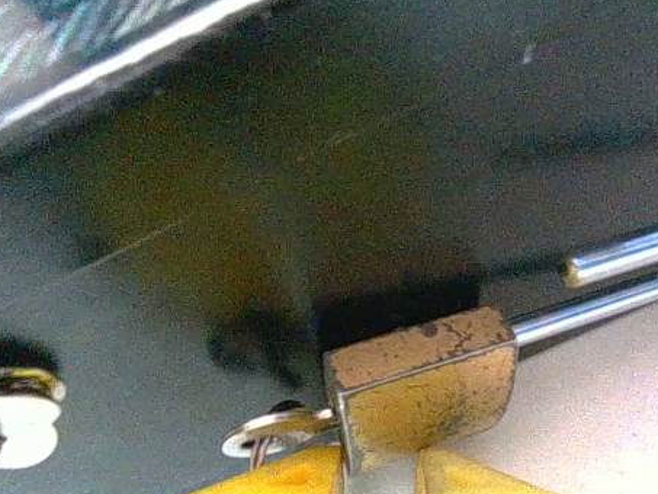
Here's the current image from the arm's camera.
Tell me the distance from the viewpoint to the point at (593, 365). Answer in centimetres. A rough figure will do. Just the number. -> 10
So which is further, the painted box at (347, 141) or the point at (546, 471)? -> point at (546, 471)
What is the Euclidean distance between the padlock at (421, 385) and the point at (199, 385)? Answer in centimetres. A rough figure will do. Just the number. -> 3
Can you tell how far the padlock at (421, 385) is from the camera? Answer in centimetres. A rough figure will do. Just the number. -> 8
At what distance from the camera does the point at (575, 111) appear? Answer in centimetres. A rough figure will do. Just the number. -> 6
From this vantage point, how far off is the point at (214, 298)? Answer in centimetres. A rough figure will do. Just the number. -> 7
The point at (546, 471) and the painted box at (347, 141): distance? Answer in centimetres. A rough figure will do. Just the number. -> 7
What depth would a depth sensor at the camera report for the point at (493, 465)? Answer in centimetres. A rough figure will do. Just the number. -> 10
